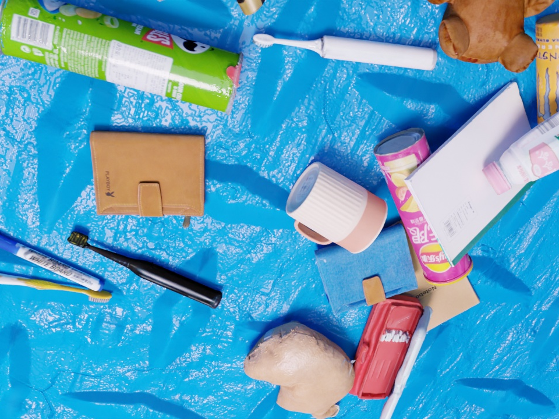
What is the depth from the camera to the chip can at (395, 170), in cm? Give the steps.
Edge pixels: (395, 133), (451, 283)
True span across the line of sight ≈ 21.4 cm
Span in pixels = √((451 - 395)² + (283 - 133)²) = 160 px
Focal length ≈ 530 px
Depth = focal length · true span / span in pixels = 530 · 21.4 / 160 = 70.9 cm
